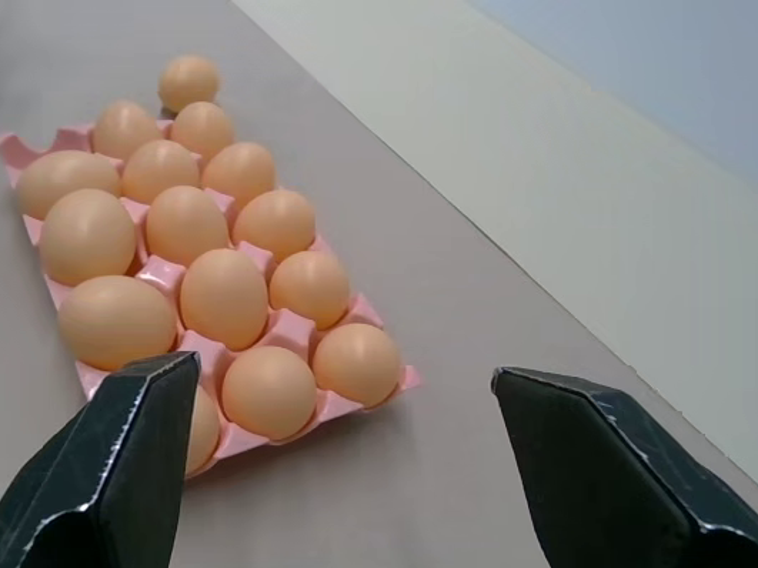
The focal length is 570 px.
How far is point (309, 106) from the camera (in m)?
0.484
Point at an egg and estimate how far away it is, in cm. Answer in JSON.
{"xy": [267, 386], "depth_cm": 22.4}
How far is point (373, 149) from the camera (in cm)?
45.6
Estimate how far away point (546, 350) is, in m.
0.332
